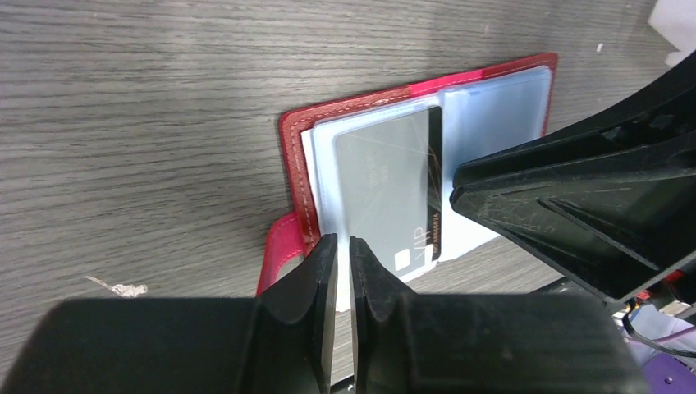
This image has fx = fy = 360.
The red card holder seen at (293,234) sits 2.0 centimeters from the gripper's fingertips.
